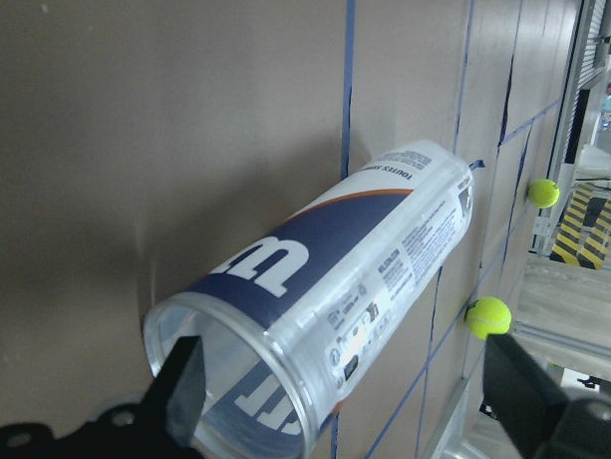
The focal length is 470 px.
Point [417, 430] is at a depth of 59.7 cm.
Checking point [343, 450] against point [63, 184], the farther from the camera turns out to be point [343, 450].
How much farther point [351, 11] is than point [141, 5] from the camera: 10.8 cm.
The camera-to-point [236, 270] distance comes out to 17.0 cm.
